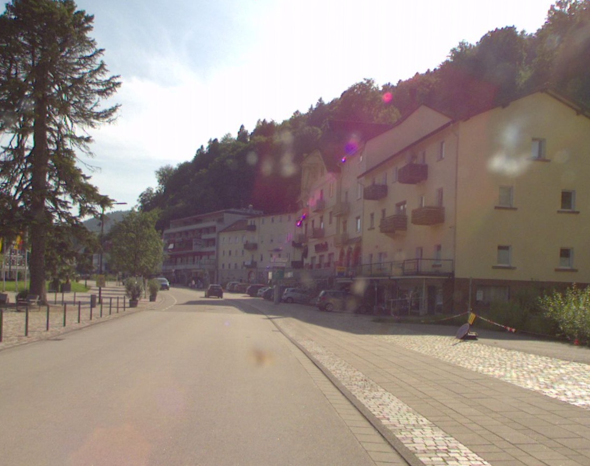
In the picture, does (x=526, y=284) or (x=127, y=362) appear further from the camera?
(x=526, y=284)

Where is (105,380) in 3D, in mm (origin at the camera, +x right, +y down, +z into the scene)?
(-3247, 2469, 8432)

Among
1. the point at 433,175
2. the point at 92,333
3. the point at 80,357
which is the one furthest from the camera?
the point at 433,175

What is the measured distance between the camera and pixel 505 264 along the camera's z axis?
3446cm

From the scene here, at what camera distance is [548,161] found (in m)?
35.6

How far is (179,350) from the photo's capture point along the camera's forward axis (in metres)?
12.7

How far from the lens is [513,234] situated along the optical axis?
3452 cm

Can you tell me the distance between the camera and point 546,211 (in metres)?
35.2

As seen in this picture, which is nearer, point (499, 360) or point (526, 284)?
point (499, 360)

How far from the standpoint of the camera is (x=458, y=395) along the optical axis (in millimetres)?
7646

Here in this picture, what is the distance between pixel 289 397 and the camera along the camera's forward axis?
7.37 m

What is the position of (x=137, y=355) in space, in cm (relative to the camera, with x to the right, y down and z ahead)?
(-368, 280, 1163)

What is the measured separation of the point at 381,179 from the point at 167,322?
96.3 feet

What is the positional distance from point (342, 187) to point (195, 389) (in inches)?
2043

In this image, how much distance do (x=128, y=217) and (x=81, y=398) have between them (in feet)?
112

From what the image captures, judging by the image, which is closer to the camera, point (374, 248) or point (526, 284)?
point (526, 284)

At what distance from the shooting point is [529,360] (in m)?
11.5

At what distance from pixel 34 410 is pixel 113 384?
1941 mm

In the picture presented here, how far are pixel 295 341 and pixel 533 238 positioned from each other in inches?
941

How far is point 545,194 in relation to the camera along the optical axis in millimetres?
35313

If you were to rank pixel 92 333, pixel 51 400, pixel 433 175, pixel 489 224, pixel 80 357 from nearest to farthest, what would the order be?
pixel 51 400 < pixel 80 357 < pixel 92 333 < pixel 489 224 < pixel 433 175

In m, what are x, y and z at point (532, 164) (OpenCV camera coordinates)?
(14.85, -4.15, 35.28)

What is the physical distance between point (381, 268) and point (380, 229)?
25.9 feet
